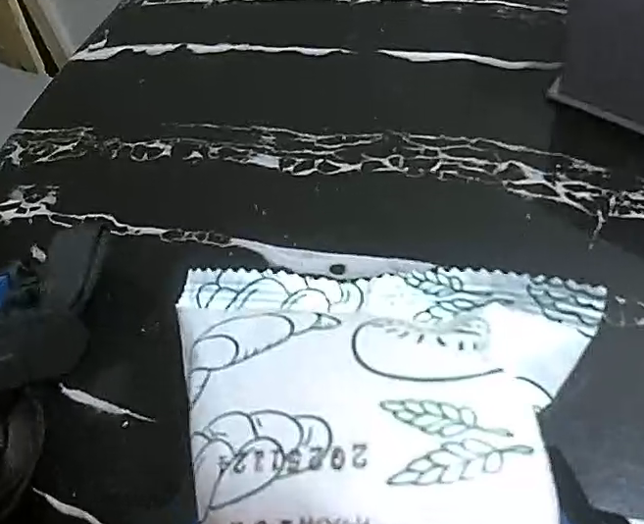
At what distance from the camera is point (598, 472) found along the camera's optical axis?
0.373ft

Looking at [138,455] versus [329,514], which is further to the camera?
[138,455]

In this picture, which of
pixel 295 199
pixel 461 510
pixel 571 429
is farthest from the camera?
pixel 295 199

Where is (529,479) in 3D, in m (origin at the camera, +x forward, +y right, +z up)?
(0.084, 0.032, -0.033)

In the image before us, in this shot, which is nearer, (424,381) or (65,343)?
(424,381)

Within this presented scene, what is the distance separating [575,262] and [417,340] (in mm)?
65

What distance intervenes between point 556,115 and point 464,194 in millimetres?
48

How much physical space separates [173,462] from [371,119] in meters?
0.12

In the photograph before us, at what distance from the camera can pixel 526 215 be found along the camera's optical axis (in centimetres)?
15.7

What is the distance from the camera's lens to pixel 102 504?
0.411ft

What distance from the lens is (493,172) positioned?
16.8 cm

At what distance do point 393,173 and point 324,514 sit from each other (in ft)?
0.36

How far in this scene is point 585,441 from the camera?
0.389 ft

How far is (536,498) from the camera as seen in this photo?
82 millimetres

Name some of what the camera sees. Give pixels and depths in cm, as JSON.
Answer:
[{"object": "white snack packet", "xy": [371, 403], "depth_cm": 9.6}, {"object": "dark fabric", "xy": [0, 453], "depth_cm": 11.8}]

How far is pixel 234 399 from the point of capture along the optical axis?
103 mm

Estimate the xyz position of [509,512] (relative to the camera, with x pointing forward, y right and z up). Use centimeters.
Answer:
(8.1, 2.7, -3.7)

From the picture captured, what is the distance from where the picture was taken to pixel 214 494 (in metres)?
0.09
